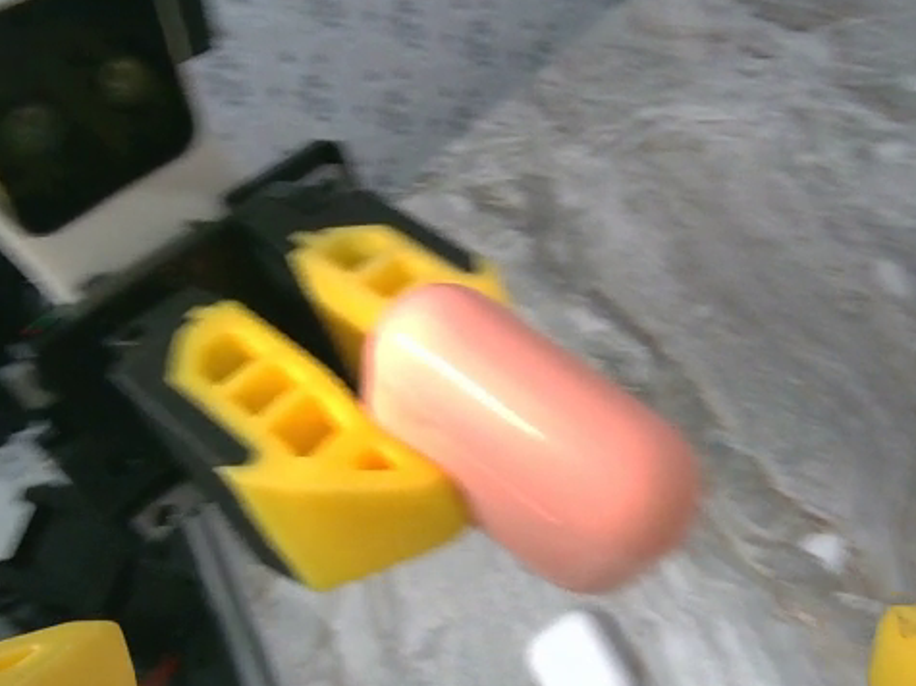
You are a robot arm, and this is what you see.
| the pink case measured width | 3.1 cm |
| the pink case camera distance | 11.0 cm |
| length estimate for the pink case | 5.7 cm |
